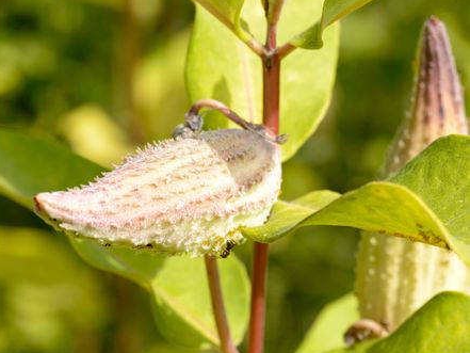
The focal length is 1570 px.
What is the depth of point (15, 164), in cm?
64.3
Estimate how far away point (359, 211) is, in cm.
45.7
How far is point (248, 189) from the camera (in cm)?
49.6
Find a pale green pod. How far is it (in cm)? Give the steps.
Location: (175, 195)
Edge pixels: (49, 221), (279, 172)
Size in the image = √((279 - 49)² + (221 - 172)²) = 235 px
True size ≈ 7.3 cm
Depth = focal length · true size / size in the image = 1570 · 7.3 / 235 = 48.8 cm
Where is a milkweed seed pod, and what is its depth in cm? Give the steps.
Location: (404, 258)
Edge pixels: (393, 329), (440, 21)
Size in the image = √((440 - 393)² + (329 - 21)²) = 312 px
True size ≈ 11.1 cm
Depth = focal length · true size / size in the image = 1570 · 11.1 / 312 = 55.9 cm
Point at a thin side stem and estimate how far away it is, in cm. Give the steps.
Location: (231, 117)
Edge pixels: (191, 106), (285, 138)
Size in the image = √((285 - 191)² + (138 - 106)²) = 99 px
True size ≈ 3.3 cm
Depth = focal length · true size / size in the image = 1570 · 3.3 / 99 = 52.3 cm
